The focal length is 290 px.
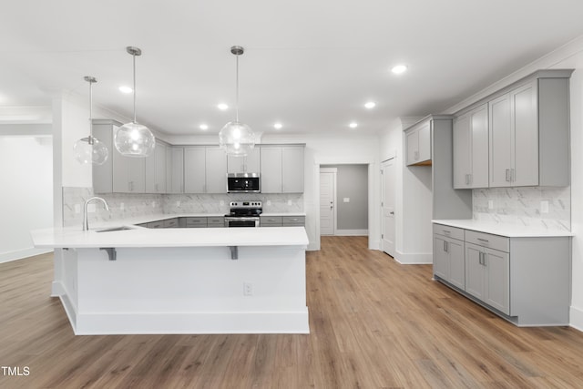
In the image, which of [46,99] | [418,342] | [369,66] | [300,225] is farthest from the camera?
[300,225]

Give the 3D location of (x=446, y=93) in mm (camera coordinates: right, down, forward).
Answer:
(2079, -1353, 3855)

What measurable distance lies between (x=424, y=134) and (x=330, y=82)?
183 cm

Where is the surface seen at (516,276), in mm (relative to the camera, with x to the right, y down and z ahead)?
(2067, 752, 2641)

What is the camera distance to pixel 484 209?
3900 mm

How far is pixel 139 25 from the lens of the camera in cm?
226

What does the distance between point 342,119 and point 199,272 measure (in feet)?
12.0

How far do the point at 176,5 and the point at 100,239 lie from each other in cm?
193

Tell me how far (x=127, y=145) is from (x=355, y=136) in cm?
474

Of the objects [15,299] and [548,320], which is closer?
[548,320]

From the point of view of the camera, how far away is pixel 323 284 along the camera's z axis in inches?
155

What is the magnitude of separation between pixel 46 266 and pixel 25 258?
1.09 metres

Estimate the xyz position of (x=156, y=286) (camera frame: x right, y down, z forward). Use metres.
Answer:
(-1.23, 0.84, 2.62)

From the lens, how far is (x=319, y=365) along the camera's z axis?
2070 mm

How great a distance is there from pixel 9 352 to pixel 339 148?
5.70m

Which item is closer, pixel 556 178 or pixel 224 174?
pixel 556 178

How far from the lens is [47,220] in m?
6.24

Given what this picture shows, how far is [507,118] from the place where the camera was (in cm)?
301

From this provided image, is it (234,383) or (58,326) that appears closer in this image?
(234,383)

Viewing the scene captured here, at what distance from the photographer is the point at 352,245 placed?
7.06 m

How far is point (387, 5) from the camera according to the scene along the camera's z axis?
2.03 metres

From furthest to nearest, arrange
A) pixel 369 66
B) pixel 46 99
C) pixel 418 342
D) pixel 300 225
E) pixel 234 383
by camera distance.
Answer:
pixel 300 225
pixel 46 99
pixel 369 66
pixel 418 342
pixel 234 383

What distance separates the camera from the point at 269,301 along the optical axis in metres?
2.61
